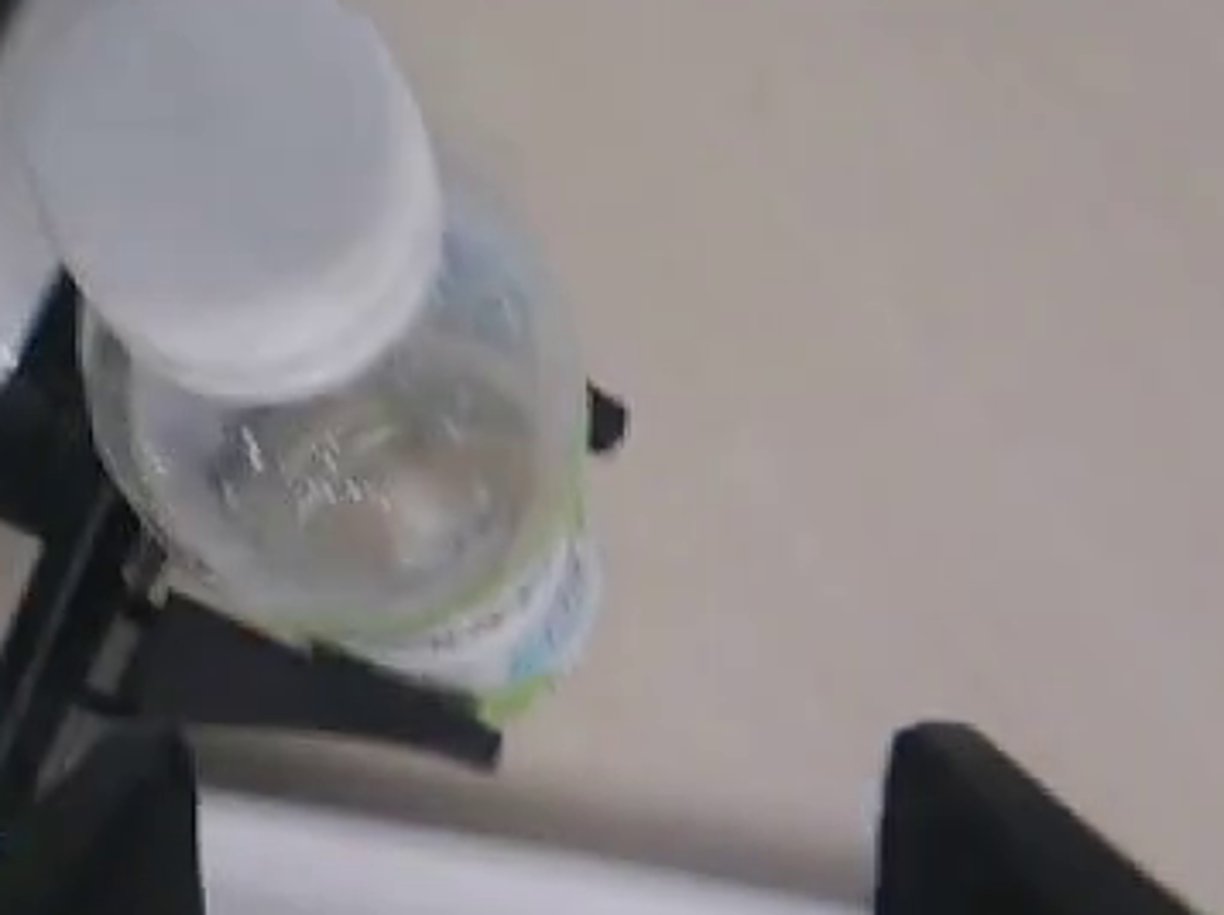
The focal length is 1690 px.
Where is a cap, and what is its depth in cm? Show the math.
Position in the image: (231, 179)
Opposite edges: (70, 264), (410, 94)
Span in the image = √((410 − 70)² + (264 − 94)²) = 380 px
Physical span ≈ 3.7 cm
Depth = focal length × physical span ÷ span in the image = 1690 × 3.7 ÷ 380 = 16.5 cm
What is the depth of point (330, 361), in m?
0.163
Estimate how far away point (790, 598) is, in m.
0.383
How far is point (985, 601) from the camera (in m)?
0.381
